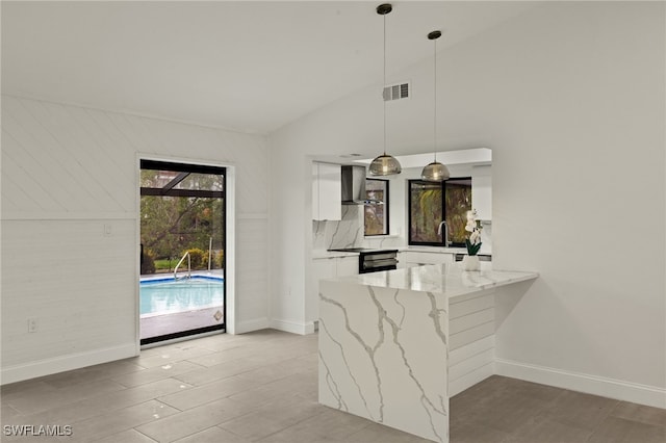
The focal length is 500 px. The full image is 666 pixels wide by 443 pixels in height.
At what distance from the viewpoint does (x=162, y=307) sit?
5.71 m

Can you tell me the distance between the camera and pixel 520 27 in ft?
14.5

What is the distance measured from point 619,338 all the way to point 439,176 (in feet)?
6.35

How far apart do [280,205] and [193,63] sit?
93.6 inches

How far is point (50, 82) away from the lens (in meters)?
4.25

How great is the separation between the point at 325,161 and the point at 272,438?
4.07 m

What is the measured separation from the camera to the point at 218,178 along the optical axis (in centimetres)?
617

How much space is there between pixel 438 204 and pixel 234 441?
18.6ft

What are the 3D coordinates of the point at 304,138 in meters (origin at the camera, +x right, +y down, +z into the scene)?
(-0.35, -1.01, 6.09)

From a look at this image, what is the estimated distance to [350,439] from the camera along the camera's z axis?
10.6ft

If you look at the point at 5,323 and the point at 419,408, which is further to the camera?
the point at 5,323

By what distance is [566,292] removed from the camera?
4219 mm

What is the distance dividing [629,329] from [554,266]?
73 cm

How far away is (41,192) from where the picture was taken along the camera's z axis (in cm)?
448

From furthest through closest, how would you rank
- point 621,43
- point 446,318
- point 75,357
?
point 75,357 → point 621,43 → point 446,318

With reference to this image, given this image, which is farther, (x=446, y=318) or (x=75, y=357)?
(x=75, y=357)

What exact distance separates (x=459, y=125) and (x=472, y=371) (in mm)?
2275

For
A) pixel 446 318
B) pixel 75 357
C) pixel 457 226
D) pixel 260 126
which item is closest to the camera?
pixel 446 318

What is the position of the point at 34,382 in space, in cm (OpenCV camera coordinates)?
(-260, 140, 433)

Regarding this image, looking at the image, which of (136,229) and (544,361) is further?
(136,229)

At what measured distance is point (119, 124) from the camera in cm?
504

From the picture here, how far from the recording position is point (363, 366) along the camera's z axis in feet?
11.8

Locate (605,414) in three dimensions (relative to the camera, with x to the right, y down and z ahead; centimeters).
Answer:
(198, 141, 362)
